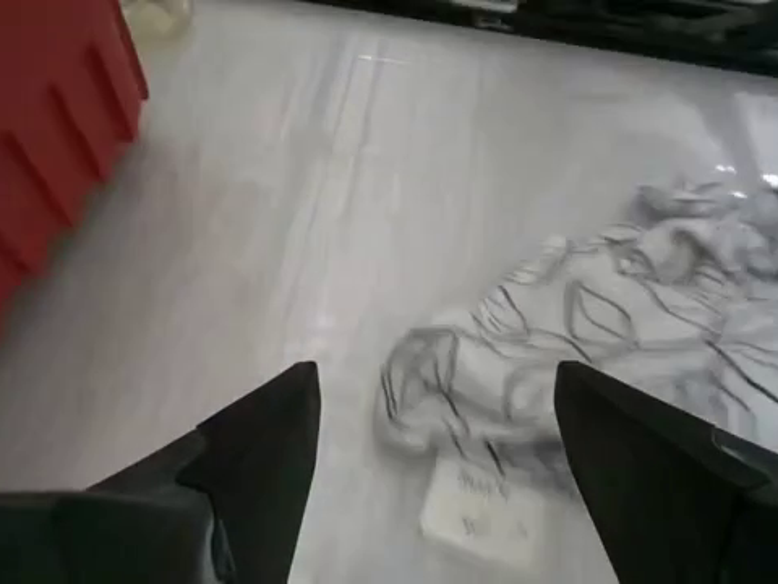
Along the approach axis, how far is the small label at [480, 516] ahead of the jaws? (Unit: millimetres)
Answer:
Only counting the approach direction, the small label at [480, 516] is forward of the fingertip plane by 78mm.
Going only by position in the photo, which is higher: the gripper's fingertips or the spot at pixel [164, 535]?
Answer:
In the photo, the gripper's fingertips appear higher than the spot at pixel [164, 535].
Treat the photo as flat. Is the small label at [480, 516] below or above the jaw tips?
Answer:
In the photo, the small label at [480, 516] is below the jaw tips.
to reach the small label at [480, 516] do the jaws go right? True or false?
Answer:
true
